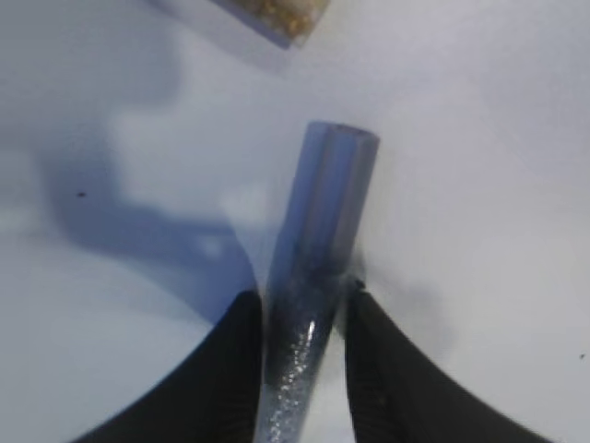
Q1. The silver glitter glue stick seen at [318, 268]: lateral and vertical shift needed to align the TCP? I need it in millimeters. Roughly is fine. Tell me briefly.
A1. Shift it 3 mm right and 23 mm up.

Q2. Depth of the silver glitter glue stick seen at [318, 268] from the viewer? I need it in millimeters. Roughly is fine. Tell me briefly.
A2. Around 102 mm.

